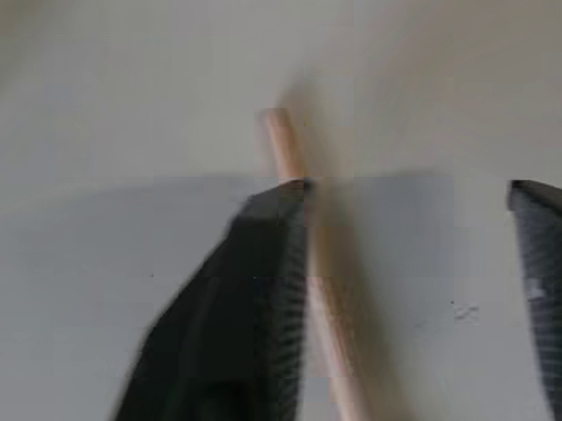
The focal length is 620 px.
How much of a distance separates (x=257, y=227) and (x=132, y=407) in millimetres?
34

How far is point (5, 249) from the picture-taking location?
4.59 inches

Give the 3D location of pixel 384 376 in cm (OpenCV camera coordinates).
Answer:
(1.9, 3.0, 11.3)

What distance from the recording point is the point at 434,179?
0.387 ft

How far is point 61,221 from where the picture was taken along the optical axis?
0.384 feet

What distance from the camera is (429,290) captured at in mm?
115

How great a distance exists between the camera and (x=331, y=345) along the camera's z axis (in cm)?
11.4

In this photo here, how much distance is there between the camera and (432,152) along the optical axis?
11.9 cm

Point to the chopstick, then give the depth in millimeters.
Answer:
(323, 307), 115 millimeters

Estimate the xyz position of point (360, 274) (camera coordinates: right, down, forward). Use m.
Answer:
(0.015, 0.012, 0.116)

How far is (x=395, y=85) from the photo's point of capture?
0.120 m

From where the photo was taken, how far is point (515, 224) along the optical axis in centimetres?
11.4

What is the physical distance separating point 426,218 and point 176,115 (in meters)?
0.051
